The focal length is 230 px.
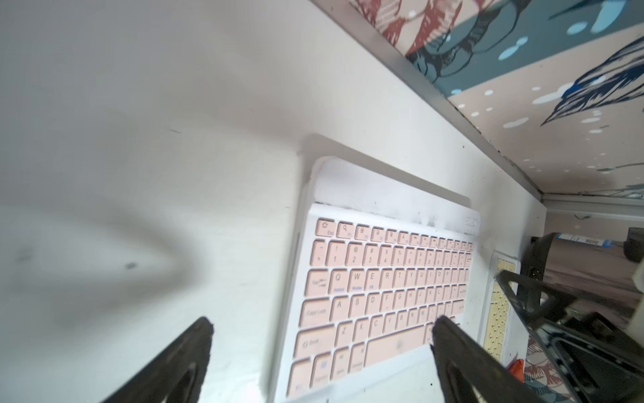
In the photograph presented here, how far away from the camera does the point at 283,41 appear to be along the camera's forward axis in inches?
4.77

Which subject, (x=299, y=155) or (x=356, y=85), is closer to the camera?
(x=299, y=155)

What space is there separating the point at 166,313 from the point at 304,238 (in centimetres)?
7.0

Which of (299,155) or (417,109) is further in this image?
(417,109)

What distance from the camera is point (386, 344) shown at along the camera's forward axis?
18.5 centimetres

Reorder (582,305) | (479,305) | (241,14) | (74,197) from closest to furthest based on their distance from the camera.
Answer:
(74,197) → (241,14) → (582,305) → (479,305)

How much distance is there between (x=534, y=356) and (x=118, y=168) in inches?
34.35

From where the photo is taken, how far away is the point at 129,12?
0.085 meters

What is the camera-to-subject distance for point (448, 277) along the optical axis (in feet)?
0.785

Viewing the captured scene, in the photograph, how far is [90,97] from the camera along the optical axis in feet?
0.265

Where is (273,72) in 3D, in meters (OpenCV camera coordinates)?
(-0.025, -0.064, 0.119)

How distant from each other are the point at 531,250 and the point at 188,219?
59.2 cm

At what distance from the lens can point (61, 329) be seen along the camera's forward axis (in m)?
0.082

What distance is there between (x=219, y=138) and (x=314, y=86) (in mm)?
64

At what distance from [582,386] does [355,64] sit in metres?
0.282

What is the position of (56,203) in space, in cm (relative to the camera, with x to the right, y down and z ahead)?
(-9.2, 0.1, 7.8)

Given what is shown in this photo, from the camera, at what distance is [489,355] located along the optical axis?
7.5cm

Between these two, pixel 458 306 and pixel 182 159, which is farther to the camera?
pixel 458 306

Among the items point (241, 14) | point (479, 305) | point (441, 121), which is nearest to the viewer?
point (241, 14)

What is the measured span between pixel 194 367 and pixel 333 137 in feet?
0.415

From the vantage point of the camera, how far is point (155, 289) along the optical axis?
0.098 meters

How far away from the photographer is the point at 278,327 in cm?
13.5

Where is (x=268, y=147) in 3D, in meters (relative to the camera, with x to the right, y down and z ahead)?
(-0.028, -0.027, 0.121)
